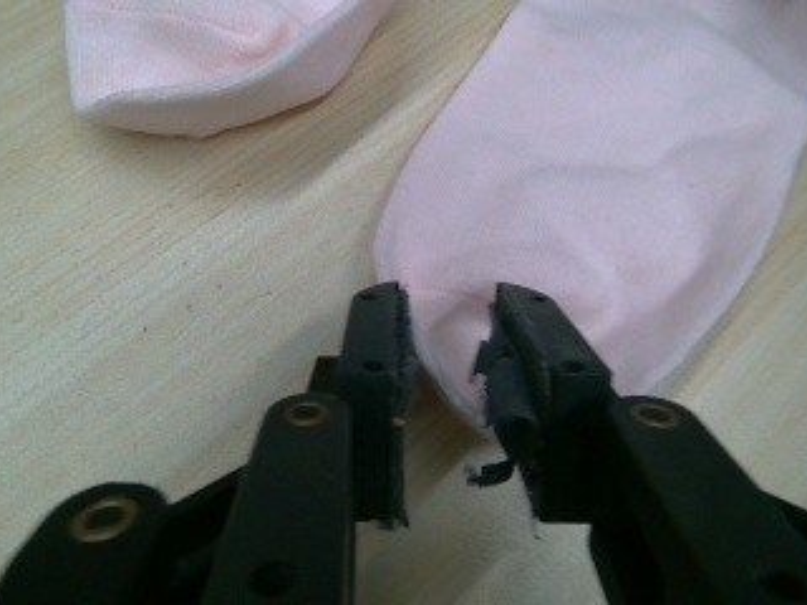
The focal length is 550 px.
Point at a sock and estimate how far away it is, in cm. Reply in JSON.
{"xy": [591, 185], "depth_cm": 11.9}
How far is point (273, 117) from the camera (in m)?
0.132
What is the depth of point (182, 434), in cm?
10.8
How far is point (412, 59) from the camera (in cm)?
14.2
